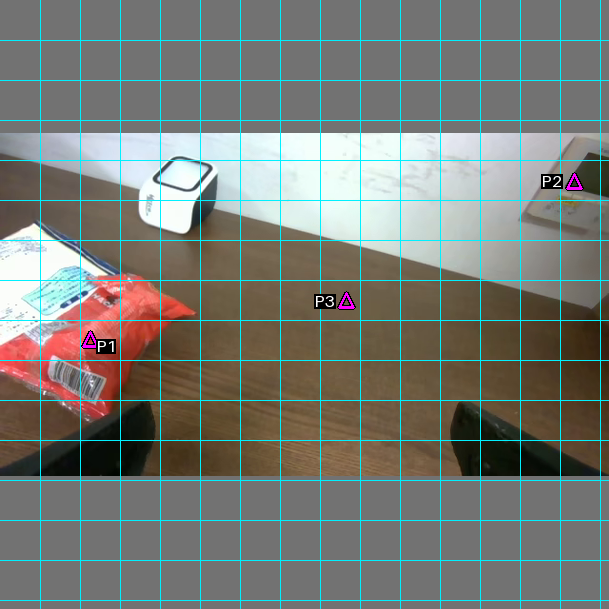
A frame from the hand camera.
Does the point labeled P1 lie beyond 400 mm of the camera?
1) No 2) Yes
1)
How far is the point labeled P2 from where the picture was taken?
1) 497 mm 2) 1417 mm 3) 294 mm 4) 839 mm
1)
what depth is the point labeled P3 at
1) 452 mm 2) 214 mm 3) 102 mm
1)
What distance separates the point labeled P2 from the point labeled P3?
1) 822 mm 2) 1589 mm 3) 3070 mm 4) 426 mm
4)
